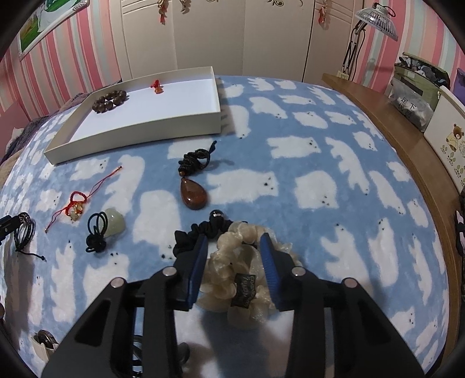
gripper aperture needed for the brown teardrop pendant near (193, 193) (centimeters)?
2.6 centimeters
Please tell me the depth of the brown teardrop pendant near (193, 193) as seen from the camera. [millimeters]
171 millimeters
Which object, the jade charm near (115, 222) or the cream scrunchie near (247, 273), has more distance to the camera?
the jade charm
